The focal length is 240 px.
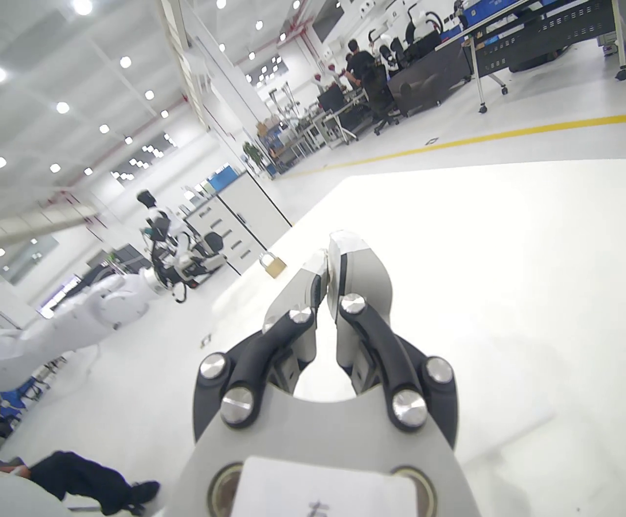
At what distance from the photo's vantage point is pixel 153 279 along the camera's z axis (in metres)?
0.502

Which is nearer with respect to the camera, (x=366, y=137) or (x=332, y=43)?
(x=366, y=137)

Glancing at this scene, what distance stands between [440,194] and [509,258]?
0.616 feet

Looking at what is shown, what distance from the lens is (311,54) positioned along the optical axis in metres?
5.886

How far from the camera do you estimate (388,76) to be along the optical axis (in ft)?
12.057

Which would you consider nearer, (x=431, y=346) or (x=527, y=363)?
(x=527, y=363)

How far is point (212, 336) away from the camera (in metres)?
0.531

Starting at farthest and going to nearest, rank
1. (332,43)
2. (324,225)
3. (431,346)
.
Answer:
1. (332,43)
2. (324,225)
3. (431,346)

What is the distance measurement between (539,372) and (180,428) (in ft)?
6.145

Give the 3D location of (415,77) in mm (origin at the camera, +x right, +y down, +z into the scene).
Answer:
(1359, -2441, 3300)

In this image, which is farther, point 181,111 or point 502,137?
point 181,111

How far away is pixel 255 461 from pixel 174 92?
275.82 inches

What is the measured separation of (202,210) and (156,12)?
3.747 meters

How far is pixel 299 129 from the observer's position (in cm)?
535.5

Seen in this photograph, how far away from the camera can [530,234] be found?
0.243 meters

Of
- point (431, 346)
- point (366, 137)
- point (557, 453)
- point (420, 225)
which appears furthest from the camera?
point (366, 137)

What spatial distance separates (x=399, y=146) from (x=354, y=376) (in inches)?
128.16

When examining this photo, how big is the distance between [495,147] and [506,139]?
0.328ft

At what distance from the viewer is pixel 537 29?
5.327ft

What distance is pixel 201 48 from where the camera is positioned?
3.981 meters

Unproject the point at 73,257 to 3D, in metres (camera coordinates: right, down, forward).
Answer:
(-5.147, 0.213, 4.415)

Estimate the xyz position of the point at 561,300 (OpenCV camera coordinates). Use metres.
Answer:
(0.196, 0.044, 0.183)

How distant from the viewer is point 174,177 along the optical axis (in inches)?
213.33
